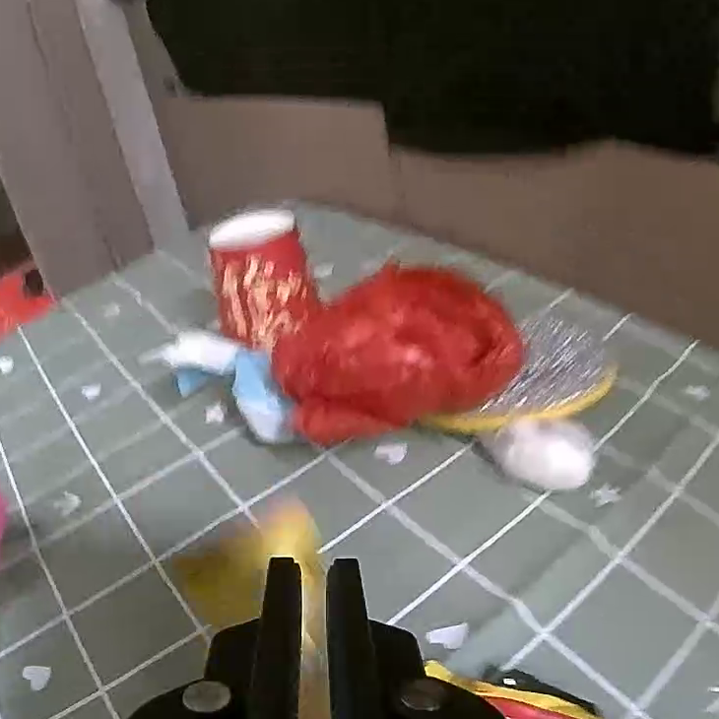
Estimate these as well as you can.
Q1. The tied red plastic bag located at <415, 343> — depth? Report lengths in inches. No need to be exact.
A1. Approximately 9 in.

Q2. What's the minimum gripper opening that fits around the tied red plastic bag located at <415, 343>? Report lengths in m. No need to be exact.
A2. Just about 0.06 m.

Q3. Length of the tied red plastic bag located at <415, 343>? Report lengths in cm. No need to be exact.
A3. It's 10 cm long.

